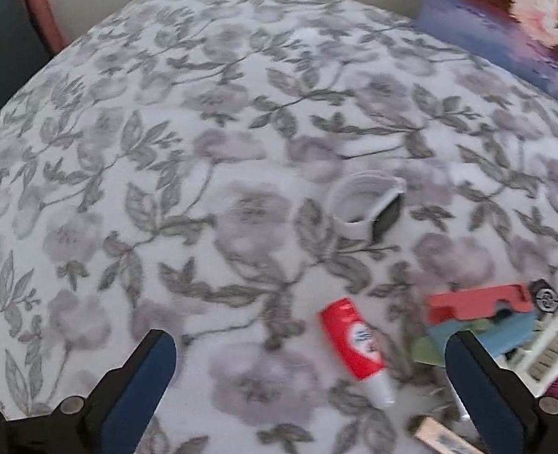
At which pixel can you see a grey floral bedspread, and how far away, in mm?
[98,201], 283 mm

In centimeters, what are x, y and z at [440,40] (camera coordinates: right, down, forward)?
(21.0, -25.3, 37.1)

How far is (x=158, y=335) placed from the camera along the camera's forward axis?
0.346 ft

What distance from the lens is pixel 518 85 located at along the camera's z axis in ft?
1.072

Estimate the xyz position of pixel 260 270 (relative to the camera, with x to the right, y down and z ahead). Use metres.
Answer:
(-0.013, 0.031, 0.242)

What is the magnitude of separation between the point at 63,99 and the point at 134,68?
108mm

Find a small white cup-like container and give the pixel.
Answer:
[362,203]

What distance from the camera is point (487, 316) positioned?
17.6 cm

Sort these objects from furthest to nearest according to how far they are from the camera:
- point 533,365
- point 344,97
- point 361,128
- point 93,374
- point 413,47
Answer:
1. point 413,47
2. point 344,97
3. point 361,128
4. point 93,374
5. point 533,365

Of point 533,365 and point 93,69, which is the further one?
point 93,69

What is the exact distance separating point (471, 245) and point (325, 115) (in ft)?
0.577

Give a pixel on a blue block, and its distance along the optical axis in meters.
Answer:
(509,334), 0.159 meters

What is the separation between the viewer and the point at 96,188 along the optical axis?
29.1cm

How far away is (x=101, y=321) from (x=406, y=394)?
0.744 ft

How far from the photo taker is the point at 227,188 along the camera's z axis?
0.904 ft

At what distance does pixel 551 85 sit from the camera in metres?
0.310

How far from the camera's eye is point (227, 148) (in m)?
0.296

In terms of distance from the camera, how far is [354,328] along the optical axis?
19.8 cm

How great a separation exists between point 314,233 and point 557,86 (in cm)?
38.5

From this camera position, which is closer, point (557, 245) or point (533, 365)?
point (533, 365)
